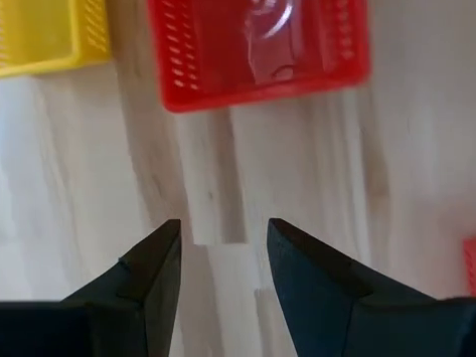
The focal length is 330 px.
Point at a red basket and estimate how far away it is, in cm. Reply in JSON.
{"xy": [251, 48], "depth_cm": 23.7}
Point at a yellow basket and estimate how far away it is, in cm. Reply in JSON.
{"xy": [7, 35], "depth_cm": 27.6}
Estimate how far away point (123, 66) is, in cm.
26.6
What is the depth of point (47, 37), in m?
0.28
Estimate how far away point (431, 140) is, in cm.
21.9
